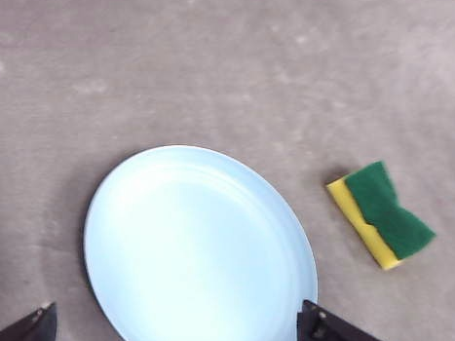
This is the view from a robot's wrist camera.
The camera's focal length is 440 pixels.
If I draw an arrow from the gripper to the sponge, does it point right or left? Right
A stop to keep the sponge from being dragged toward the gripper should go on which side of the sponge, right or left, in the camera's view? Left
